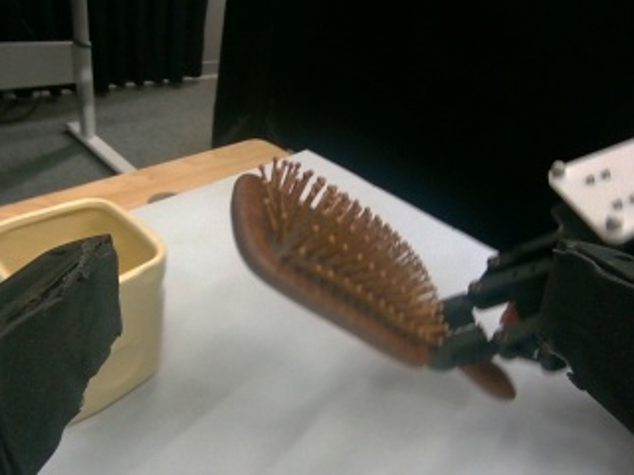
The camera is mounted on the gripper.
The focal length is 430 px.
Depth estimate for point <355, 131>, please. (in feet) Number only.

4.6

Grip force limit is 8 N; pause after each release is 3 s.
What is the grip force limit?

8 N

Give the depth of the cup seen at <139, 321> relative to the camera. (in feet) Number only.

0.8

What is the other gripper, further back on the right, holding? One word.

Hairbrush

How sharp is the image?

Slightly soft and grainy

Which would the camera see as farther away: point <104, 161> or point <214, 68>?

point <214, 68>

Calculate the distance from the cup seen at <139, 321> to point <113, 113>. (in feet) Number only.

6.6

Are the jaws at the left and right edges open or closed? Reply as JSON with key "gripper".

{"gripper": "open"}

